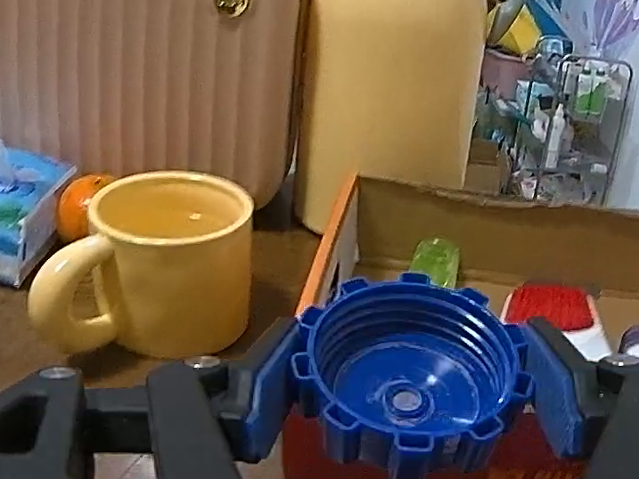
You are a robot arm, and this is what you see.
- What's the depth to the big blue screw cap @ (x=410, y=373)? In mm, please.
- Depth: 146 millimetres.
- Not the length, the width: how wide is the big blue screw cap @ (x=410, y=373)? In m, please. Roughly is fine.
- Around 0.05 metres, I'd say.
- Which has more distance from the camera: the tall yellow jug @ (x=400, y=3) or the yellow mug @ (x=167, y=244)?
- The tall yellow jug is the farther one.
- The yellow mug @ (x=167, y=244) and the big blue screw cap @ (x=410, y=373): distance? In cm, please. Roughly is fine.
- Somewhere around 21 centimetres.
